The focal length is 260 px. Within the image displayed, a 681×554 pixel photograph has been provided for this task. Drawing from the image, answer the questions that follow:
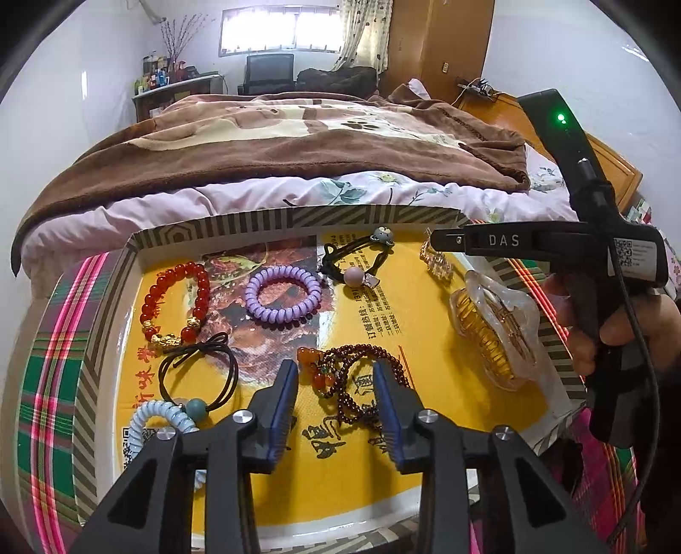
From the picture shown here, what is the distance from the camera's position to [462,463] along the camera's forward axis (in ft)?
0.182

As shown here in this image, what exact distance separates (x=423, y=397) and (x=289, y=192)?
0.366 metres

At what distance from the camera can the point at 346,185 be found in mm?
423

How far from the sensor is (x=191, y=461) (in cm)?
6.1

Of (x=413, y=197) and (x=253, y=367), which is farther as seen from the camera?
(x=413, y=197)

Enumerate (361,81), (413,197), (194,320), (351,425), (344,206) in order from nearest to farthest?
1. (351,425)
2. (194,320)
3. (344,206)
4. (413,197)
5. (361,81)

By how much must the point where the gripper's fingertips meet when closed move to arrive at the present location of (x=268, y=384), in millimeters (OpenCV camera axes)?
(-40, 15, 11)

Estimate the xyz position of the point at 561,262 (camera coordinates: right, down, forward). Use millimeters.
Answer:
(100, -16, 85)

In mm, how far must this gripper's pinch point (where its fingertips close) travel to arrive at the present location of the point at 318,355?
19

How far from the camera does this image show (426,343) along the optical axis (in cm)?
17.2

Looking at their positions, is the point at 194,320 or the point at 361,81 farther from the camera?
the point at 361,81

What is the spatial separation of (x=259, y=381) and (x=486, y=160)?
1022 mm

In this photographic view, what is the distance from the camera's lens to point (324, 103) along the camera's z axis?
1.206 meters

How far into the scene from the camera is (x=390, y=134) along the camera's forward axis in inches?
29.54

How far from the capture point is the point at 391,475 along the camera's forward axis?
115mm

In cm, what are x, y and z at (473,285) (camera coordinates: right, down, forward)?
(9.3, -0.9, 16.2)

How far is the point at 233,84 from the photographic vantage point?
5.213 feet

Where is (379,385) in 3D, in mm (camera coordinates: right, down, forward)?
(17, 36, 103)

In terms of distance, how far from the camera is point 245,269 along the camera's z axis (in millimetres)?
201

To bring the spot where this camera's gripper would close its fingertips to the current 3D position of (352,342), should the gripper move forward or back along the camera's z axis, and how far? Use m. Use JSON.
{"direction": "forward", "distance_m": 0.036}

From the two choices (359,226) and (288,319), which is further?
(359,226)

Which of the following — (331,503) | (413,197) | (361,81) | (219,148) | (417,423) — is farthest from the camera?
(361,81)

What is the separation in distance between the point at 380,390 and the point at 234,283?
14.0 centimetres

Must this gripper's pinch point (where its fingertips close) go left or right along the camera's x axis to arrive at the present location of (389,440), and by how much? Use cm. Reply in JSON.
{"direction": "right", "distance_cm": 1.8}

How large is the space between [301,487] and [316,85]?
7.663 feet

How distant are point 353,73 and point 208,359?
96.88 inches

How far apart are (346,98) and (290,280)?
1736 mm
